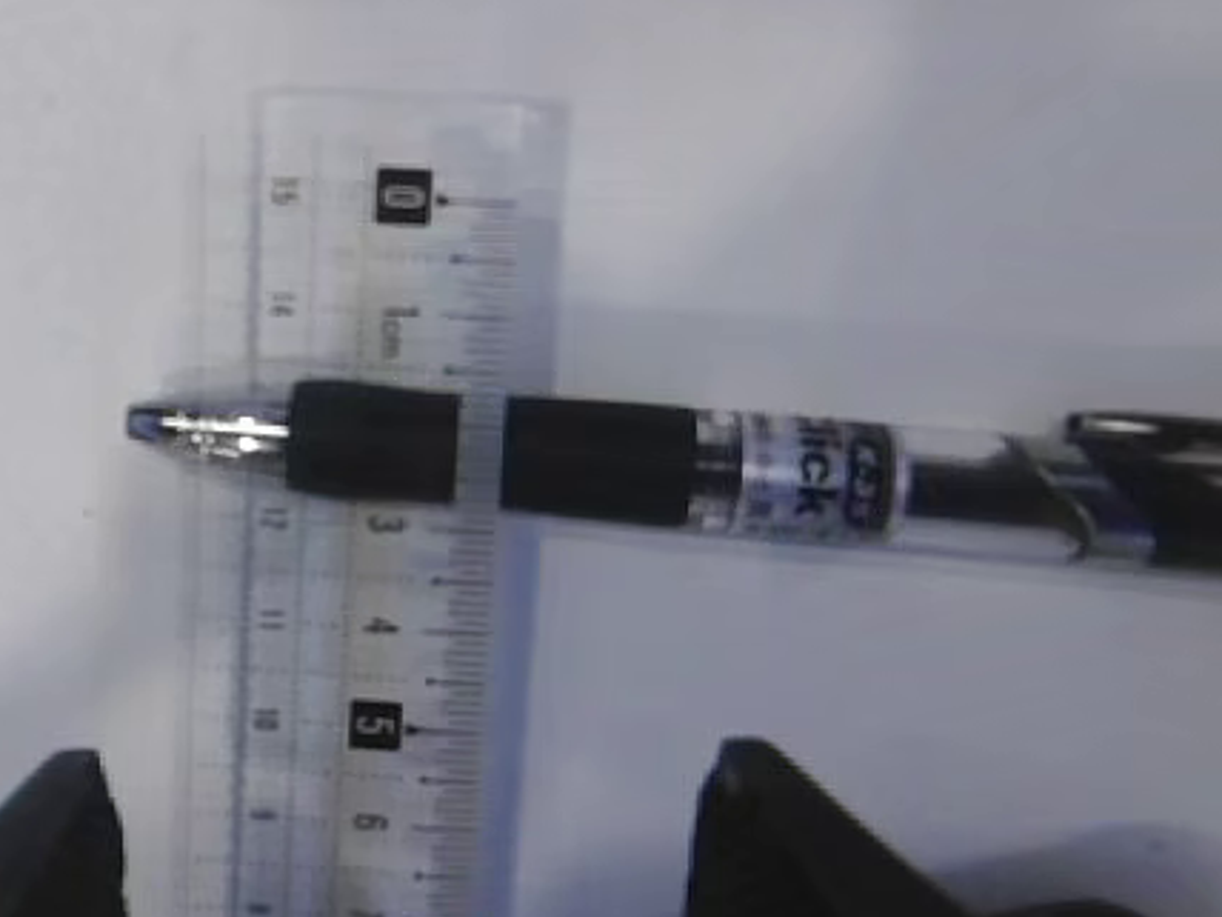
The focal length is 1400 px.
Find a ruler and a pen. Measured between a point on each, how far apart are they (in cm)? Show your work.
Ruler: pixel (386, 229), depth: about 13.7 cm
Pen: pixel (1134, 489), depth: about 13.1 cm
Gap across the image: about 7.4 cm
Depth gap = 13.7 - 13.1 = 0.6 cm
Straight-line distance = sqrt(gap across the image^2 + depth gap^2) = sqrt(7.4^2 + 0.6^2) = 7.4 cm
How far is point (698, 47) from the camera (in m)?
0.13
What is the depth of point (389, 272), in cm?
13.8
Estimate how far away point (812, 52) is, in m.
0.13
